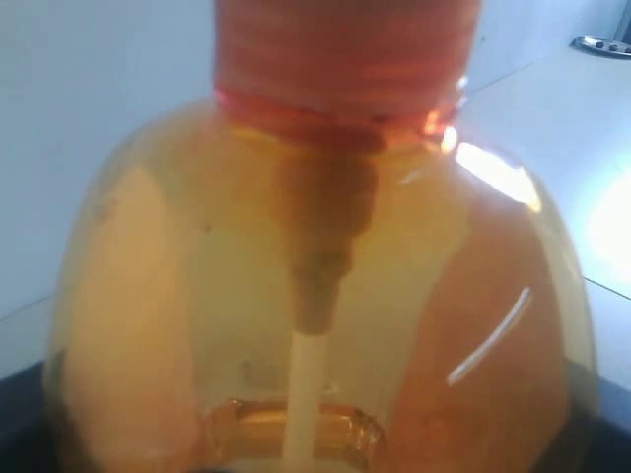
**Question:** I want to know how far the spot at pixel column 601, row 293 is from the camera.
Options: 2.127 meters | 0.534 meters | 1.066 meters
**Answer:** 0.534 meters

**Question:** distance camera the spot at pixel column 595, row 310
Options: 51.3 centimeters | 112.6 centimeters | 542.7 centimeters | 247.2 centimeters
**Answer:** 51.3 centimeters

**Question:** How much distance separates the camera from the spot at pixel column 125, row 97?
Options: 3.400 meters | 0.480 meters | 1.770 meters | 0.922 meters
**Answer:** 0.480 meters

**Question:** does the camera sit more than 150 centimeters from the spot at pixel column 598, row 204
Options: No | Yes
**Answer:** No

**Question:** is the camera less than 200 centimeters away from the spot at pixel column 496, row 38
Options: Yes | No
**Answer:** Yes

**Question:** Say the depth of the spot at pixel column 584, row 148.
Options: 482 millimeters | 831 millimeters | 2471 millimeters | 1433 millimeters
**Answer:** 831 millimeters

